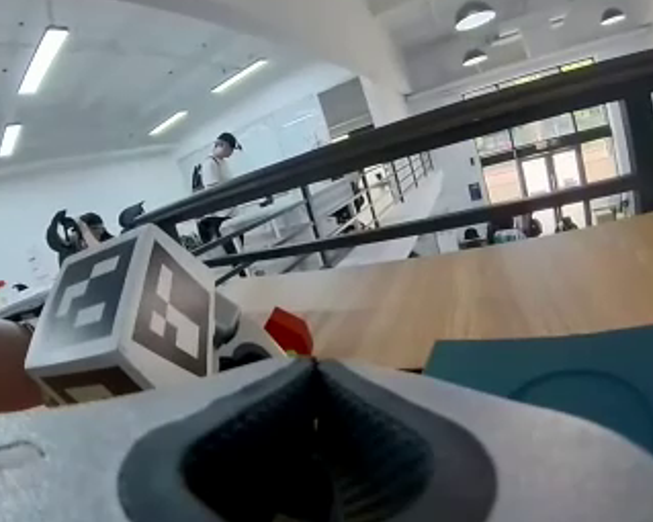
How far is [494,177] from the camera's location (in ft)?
18.61

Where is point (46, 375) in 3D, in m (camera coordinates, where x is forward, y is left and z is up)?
(0.102, 0.116, -0.054)

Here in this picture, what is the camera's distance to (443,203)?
607.5 centimetres

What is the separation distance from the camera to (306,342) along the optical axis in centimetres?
35.0

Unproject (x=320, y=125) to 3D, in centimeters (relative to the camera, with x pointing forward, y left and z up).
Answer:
(488.5, 8.8, 227.3)

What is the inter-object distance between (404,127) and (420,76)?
6008 mm

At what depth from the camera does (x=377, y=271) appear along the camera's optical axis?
1.938 feet

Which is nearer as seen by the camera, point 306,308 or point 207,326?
point 207,326

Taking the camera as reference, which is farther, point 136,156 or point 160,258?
point 136,156

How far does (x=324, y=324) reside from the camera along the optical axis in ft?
1.49

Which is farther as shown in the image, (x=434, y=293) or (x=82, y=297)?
(x=434, y=293)

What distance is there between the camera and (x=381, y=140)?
62.1 cm

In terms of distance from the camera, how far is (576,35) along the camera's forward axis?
3.74 m

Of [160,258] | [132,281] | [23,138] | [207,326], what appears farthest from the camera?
[23,138]

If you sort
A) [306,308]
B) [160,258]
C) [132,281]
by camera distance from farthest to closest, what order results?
[306,308] → [160,258] → [132,281]

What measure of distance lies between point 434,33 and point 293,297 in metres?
5.92

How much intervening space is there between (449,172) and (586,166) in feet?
8.60

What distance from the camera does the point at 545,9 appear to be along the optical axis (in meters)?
3.50

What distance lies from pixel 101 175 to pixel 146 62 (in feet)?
8.28

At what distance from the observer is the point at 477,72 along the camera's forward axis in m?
4.99

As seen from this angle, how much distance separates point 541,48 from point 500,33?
0.82 m

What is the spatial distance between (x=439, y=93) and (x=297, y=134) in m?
3.06

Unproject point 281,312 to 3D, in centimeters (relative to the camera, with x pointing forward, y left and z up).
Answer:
(36.9, 5.3, -6.2)
